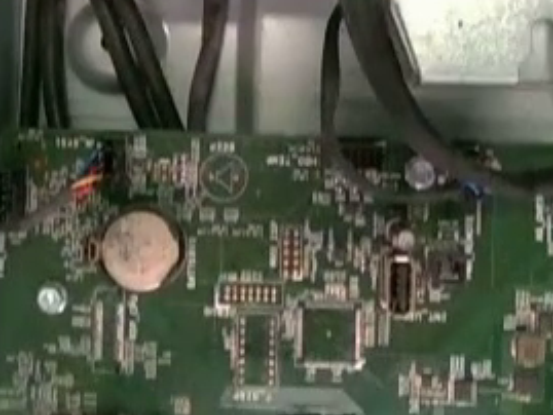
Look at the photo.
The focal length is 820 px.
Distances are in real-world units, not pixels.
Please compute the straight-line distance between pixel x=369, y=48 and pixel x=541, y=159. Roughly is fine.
88 millimetres
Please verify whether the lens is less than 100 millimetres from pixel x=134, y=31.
Nope
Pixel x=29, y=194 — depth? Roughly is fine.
213 millimetres
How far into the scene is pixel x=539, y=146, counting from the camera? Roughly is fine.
209 millimetres
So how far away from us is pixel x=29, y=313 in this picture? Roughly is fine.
217 millimetres
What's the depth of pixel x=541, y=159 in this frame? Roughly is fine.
208 millimetres
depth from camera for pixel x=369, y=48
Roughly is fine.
138 millimetres
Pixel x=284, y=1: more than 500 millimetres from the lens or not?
Nope
